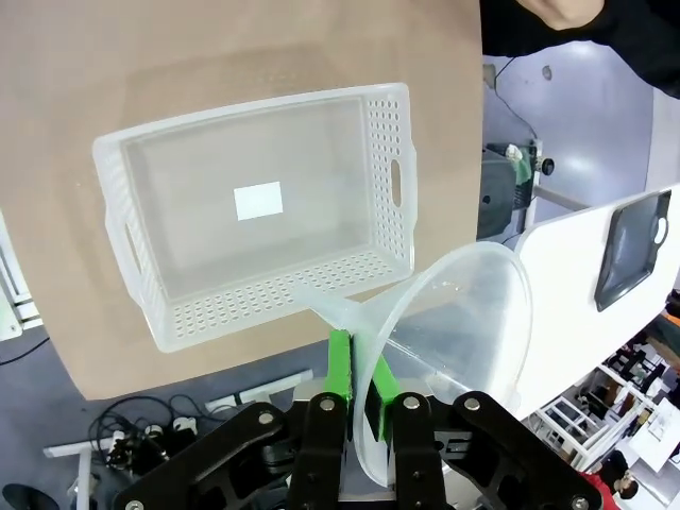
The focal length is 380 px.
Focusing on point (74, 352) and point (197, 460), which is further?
point (74, 352)

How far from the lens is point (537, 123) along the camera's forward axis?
1717mm

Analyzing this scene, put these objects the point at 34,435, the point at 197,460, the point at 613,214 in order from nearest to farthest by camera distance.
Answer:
1. the point at 197,460
2. the point at 613,214
3. the point at 34,435

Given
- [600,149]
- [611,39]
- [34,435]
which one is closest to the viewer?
[611,39]

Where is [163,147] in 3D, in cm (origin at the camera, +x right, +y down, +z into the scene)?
(-17.9, -11.4, 34.2)

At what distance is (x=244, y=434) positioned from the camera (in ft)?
0.299

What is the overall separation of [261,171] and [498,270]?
0.300 metres

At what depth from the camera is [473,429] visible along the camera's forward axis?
3.74 inches

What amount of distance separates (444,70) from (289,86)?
0.663ft

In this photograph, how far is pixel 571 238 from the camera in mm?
692

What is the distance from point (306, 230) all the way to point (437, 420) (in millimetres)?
357

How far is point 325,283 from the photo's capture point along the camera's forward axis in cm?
42.6

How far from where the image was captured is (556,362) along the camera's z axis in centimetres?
87.4

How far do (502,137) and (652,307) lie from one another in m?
1.019

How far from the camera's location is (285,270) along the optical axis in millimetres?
453

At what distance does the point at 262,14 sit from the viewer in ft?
1.066

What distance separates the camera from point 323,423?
0.308 feet

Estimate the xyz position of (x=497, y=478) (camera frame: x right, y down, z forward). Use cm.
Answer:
(4.2, 5.9, 8.6)

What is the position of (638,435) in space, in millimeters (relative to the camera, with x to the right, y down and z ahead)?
(2492, 1463, 2293)

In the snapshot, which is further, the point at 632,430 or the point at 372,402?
the point at 632,430

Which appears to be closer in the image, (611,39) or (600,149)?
(611,39)

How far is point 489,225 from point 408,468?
1231 millimetres

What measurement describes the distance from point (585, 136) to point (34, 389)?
3.189 m
